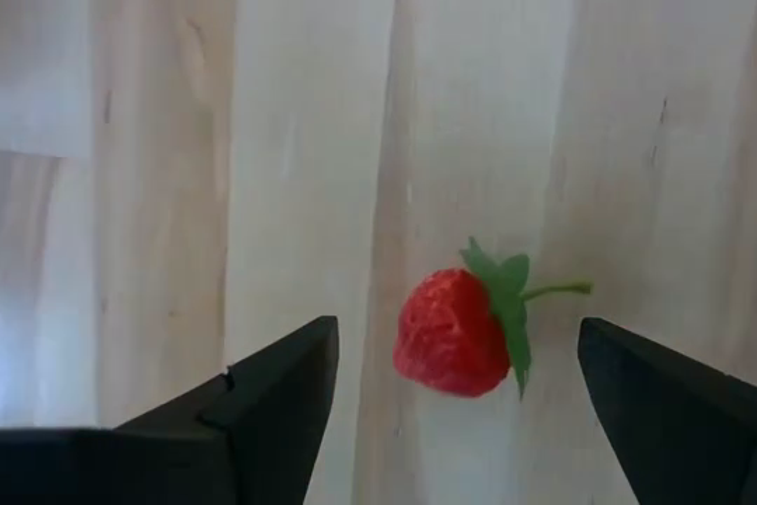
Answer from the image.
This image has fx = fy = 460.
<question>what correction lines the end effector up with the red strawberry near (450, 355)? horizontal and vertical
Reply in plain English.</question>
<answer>The horizontal and vertical correction to target the red strawberry near (450, 355) is 0.2 centimetres left and 1.1 centimetres down.</answer>
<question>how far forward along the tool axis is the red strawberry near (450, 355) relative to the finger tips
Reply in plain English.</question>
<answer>In the pointing direction, the distance still to close between the jaws and the red strawberry near (450, 355) is 0.9 centimetres.</answer>
